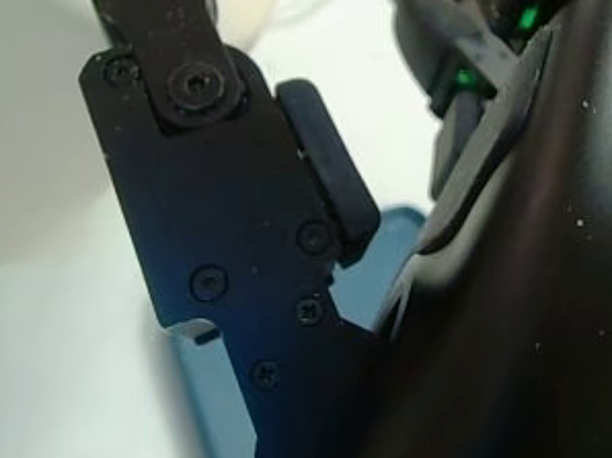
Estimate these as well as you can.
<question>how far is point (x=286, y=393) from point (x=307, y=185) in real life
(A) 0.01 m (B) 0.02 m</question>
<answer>(B)</answer>
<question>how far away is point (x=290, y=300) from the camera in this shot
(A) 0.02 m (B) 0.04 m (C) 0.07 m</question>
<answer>(C)</answer>
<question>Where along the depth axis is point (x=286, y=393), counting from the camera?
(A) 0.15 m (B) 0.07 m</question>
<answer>(B)</answer>
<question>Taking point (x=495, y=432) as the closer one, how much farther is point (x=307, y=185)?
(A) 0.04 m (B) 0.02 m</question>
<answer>(B)</answer>
